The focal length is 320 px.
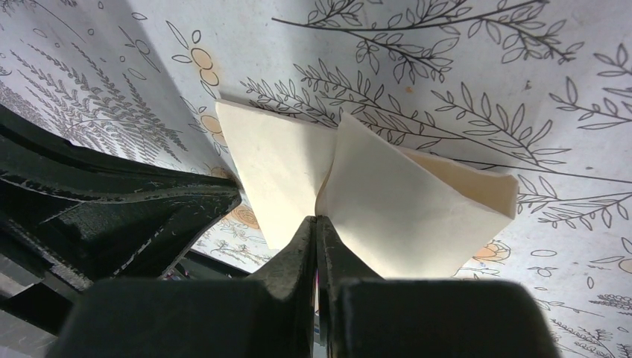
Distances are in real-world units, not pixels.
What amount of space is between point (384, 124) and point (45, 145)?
124mm

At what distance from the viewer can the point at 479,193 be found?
0.095m

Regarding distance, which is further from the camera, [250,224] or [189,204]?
[250,224]

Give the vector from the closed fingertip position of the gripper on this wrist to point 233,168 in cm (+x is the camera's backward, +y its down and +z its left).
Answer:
(-2.7, -2.6, 4.6)

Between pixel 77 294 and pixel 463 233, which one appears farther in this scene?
pixel 77 294

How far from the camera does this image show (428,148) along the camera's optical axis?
0.353 ft

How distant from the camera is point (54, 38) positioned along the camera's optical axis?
0.157 metres

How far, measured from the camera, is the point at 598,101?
0.247 feet

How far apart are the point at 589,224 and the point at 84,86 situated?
243 millimetres

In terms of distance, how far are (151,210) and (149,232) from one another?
1.1 cm

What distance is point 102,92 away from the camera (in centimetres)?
17.7

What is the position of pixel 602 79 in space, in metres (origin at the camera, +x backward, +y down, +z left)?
(-0.072, -0.023, -0.064)

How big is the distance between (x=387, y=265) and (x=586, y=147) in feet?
0.259

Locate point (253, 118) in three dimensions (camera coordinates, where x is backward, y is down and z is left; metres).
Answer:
(-0.133, -0.026, 0.027)

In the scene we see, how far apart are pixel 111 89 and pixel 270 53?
0.114 meters

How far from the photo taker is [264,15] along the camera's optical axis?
9.7cm

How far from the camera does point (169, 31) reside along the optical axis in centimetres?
11.9

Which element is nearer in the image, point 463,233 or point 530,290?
point 463,233

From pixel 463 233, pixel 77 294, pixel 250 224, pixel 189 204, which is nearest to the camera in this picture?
pixel 463 233

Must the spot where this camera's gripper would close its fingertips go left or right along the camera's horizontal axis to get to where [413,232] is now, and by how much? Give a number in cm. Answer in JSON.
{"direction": "right", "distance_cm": 3.4}

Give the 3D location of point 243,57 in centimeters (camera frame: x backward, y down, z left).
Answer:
(-11.4, -4.4, 2.7)

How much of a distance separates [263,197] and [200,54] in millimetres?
80

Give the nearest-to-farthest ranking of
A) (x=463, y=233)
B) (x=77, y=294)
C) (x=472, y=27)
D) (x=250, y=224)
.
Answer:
(x=472, y=27), (x=463, y=233), (x=77, y=294), (x=250, y=224)

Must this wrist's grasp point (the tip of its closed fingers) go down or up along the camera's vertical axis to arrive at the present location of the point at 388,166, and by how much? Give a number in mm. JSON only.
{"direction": "up", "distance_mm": 23}

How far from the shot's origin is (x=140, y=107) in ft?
0.559

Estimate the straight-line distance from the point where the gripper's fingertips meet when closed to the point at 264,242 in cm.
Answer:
10.5

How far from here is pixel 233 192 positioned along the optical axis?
0.593 ft
